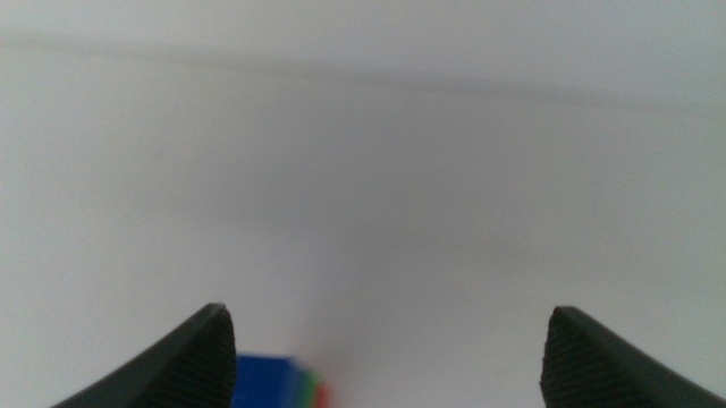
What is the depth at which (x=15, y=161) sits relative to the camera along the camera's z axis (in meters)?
0.54

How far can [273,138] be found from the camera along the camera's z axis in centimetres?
55.7

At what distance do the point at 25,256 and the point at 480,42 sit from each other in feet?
1.60

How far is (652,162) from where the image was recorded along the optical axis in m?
0.55

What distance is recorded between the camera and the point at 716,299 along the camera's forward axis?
0.47 meters

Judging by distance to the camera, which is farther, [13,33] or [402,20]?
[13,33]

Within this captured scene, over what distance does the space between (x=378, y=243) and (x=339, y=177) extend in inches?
3.38

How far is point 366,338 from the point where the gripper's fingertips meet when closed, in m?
0.35

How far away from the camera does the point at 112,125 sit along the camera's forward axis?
56.4 centimetres

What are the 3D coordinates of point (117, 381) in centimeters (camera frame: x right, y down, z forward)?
(-3.9, 2.8, 8.1)

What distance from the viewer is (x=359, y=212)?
520 millimetres

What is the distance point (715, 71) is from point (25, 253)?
0.69m

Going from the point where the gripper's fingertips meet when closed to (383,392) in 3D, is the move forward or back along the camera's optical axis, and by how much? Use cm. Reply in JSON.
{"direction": "forward", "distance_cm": 31.9}

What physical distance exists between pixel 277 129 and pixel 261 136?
1.9 centimetres

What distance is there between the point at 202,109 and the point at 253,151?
83mm

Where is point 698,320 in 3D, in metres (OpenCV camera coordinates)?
(0.302, 0.106, 0.465)

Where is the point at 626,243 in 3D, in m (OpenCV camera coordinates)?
(0.257, 0.039, 0.504)

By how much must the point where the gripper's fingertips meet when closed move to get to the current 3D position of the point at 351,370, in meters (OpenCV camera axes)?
(-0.017, 0.113, 0.326)

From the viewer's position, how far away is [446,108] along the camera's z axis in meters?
0.58

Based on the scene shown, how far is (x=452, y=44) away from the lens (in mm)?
522

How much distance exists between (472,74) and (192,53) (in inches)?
12.78

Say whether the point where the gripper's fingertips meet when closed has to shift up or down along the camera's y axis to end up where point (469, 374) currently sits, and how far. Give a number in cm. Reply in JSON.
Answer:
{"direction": "down", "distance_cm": 11.6}

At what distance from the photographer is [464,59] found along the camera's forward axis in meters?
0.54

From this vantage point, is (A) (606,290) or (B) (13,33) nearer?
(A) (606,290)
